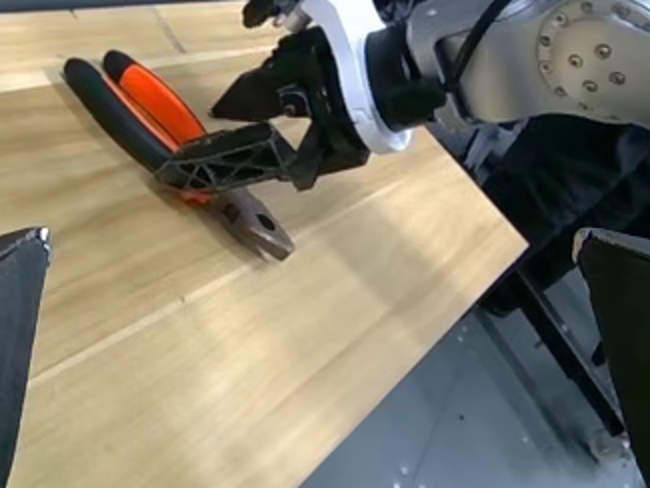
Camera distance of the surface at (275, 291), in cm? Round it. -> 44 cm
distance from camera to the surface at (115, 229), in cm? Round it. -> 39 cm
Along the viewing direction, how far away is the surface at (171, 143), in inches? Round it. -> 17 in
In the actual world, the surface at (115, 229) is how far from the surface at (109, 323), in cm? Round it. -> 6 cm
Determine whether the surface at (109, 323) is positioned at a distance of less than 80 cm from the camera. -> Yes
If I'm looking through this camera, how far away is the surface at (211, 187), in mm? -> 417 mm
